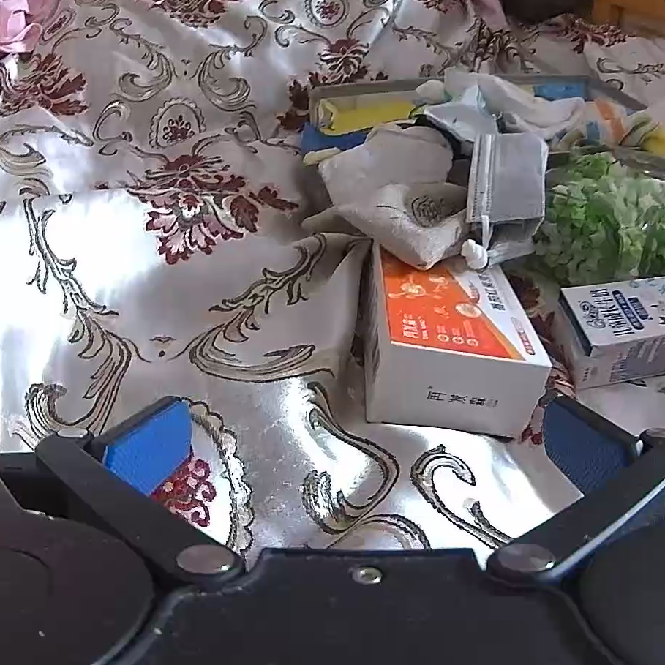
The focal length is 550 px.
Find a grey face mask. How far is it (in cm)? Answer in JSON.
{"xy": [507, 197], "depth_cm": 30.5}
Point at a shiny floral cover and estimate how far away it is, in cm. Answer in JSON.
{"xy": [66, 233], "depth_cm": 28.2}
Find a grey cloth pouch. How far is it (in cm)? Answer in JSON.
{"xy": [399, 197], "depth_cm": 32.5}
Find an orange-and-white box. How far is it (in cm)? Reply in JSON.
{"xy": [448, 344], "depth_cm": 22.9}
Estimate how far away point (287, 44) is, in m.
0.64
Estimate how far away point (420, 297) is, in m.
0.26
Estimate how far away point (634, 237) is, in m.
0.33
